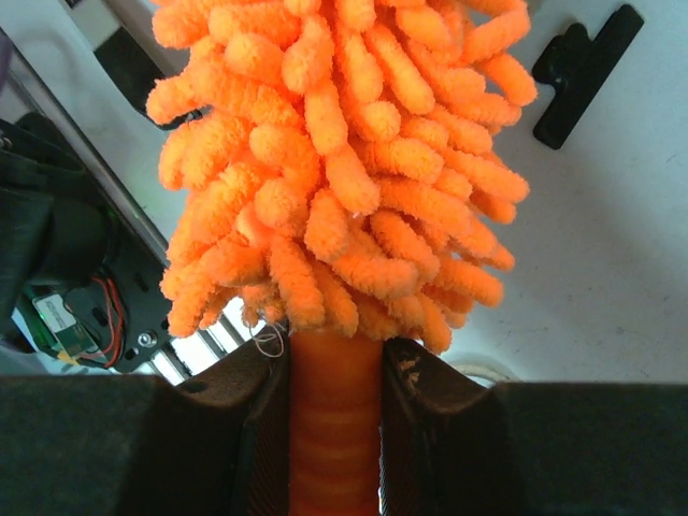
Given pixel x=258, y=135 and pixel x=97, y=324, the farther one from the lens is pixel x=97, y=324.
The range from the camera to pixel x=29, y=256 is twenty-one centimetres.
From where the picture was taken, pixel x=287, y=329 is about eleven centimetres away.
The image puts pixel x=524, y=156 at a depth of twenty-nine centimetres.
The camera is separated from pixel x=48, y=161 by thirty-one centimetres.
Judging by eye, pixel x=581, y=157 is twenty-eight centimetres from the camera.
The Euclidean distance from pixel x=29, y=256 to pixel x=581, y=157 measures thirty-three centimetres.
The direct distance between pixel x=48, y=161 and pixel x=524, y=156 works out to thirty-four centimetres.
